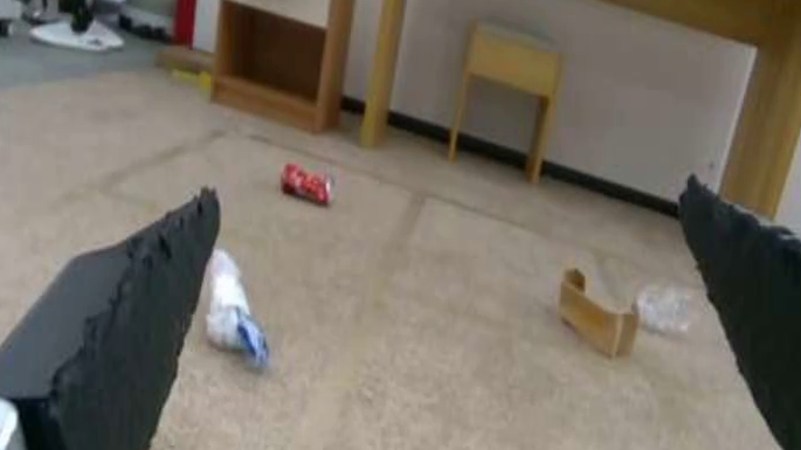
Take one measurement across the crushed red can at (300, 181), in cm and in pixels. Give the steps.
Physical size ≈ 12.5 cm
Opposite edges: (282, 176), (332, 192)
Size in the image = √((332 - 282)² + (192 - 176)²) = 52 px
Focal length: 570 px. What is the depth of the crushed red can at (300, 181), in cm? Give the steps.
Distance = focal length × physical size / size in the image = 570 × 12.5 / 52 = 137.0 cm
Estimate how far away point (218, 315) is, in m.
0.805
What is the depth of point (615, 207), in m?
2.167
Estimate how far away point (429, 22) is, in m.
2.349
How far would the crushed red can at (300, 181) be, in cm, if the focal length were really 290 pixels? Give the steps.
Distance = focal length × physical size / size in the image = 290 × 12.5 / 52 = 69.7 cm
